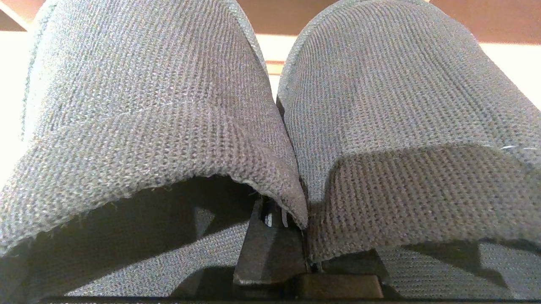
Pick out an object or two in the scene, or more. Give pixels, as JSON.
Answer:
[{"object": "dark charcoal knit slippers", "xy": [270, 126]}]

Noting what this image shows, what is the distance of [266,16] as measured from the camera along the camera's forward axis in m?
0.659
